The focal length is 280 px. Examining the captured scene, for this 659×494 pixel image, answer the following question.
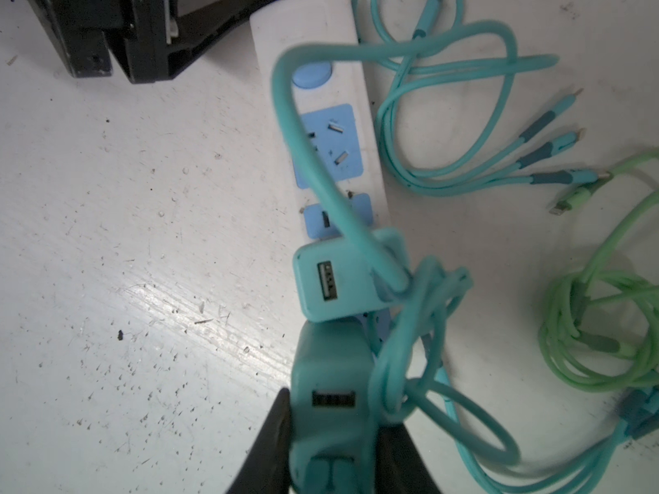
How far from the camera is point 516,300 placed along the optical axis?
16.5 centimetres

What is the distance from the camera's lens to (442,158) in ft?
0.531

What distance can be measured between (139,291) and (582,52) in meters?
0.295

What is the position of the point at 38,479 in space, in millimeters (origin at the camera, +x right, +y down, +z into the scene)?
(-190, 142, 185)

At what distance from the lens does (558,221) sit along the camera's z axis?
6.36 inches

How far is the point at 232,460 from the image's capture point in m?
0.179

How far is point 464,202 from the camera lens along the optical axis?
0.534 feet

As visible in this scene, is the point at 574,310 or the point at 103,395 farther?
the point at 103,395

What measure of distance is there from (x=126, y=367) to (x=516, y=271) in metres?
0.247

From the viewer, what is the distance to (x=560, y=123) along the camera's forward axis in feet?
0.518

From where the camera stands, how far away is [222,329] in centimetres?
17.4

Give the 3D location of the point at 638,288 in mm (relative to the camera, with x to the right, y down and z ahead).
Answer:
(164, 21, 145)

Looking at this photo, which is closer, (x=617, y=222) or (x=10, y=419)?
(x=617, y=222)

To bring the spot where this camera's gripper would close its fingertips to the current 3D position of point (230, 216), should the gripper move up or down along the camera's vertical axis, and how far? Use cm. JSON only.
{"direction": "up", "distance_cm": 6.6}

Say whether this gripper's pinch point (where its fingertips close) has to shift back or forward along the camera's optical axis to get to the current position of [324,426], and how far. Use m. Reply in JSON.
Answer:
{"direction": "back", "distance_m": 0.026}

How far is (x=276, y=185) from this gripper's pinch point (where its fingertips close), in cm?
11.4

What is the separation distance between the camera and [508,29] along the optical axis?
15.6cm

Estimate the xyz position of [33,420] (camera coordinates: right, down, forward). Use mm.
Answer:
(-191, 105, 183)

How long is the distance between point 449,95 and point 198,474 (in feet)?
0.881

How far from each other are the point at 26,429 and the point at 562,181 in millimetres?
359

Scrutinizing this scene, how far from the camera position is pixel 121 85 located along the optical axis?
6.58 inches

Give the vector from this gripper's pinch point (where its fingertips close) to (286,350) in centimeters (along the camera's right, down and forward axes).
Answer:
(-2.7, 1.1, 7.8)

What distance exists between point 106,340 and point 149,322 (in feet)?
0.101

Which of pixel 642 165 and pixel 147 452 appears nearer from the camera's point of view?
pixel 642 165

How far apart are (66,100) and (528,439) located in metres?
0.343
